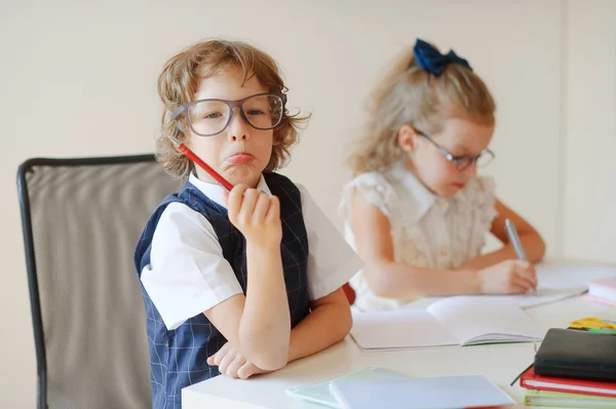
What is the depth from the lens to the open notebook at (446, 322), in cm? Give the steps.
Opposite edges: (349, 333), (536, 323)
Actual size parallel to the image plane ~ 32.8 cm
Size in pixels = sqrt((536 - 349)**2 + (333 - 323)**2) = 187 px
Focal length ~ 770 px
Distance = focal length * actual size / size in pixels = 770 * 32.8 / 187 = 135.1 cm
